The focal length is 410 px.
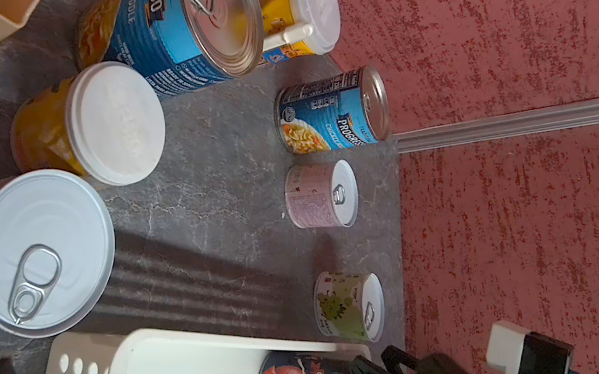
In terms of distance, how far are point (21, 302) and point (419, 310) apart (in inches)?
33.35

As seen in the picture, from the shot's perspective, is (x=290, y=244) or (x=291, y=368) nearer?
(x=291, y=368)

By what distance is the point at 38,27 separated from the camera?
248mm

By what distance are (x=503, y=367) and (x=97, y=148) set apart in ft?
1.029

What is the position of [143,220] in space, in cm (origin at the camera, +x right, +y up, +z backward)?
(-12.5, -2.5, -31.9)

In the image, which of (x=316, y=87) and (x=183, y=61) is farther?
(x=316, y=87)

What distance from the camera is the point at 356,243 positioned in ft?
2.318

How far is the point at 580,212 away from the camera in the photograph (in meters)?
0.859

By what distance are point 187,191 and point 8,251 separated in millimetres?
199

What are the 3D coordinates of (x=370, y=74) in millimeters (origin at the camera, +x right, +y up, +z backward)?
(78, 123, -496)

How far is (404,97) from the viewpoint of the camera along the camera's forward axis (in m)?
0.873

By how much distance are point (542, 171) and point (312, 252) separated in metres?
0.558

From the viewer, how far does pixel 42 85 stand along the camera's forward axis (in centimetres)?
24.8

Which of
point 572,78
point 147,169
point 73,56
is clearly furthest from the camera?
point 572,78

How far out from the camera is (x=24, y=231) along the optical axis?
179 millimetres

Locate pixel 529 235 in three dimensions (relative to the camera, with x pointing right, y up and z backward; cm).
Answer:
(41.0, -7.7, -88.2)

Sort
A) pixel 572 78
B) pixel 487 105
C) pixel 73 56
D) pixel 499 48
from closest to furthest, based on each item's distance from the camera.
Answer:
pixel 73 56 → pixel 499 48 → pixel 572 78 → pixel 487 105

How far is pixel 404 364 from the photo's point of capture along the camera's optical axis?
0.439m

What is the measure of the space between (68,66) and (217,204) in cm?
18.7

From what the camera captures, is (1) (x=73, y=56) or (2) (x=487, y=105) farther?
(2) (x=487, y=105)

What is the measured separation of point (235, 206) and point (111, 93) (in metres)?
0.229

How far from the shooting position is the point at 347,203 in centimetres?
53.2

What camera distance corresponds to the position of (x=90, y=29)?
0.263 metres
